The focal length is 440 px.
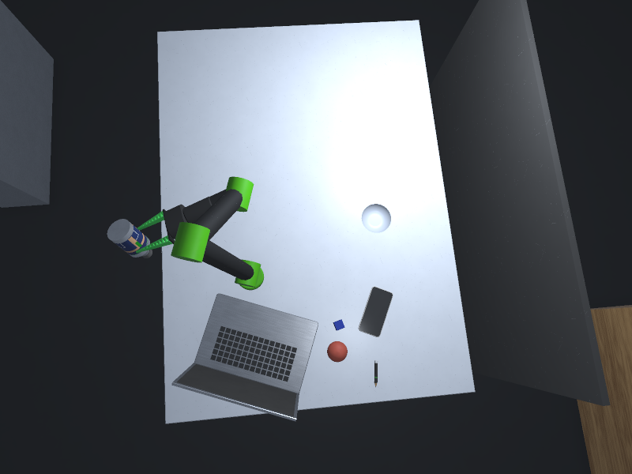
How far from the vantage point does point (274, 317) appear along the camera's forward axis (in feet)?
4.841

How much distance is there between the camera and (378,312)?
150.0cm

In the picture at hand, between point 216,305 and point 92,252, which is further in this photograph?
point 92,252

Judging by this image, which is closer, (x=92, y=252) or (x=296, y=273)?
(x=296, y=273)

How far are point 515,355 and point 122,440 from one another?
1754 mm

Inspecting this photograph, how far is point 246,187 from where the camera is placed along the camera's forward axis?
1159mm

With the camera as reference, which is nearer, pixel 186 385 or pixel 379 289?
pixel 186 385

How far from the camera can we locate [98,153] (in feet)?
7.546

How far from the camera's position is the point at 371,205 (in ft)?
5.118

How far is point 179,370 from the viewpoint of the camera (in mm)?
1439

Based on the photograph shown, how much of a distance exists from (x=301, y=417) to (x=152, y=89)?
186.9cm

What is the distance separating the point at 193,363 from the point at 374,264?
0.688 m

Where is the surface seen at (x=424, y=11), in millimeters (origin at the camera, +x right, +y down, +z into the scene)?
(634, -1316, 2569)

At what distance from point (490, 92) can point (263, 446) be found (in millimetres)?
1812

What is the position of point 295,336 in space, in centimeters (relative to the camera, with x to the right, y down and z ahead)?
(-6.7, 33.0, 146.7)

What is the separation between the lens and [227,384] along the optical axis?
4.340 ft

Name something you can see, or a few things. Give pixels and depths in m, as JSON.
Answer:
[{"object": "bottle", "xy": [129, 238], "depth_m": 1.125}, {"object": "laptop", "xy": [252, 357], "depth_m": 1.446}, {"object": "ball", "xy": [337, 351], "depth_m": 1.411}, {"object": "phone", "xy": [375, 311], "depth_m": 1.500}]

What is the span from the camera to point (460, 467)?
208.4 cm
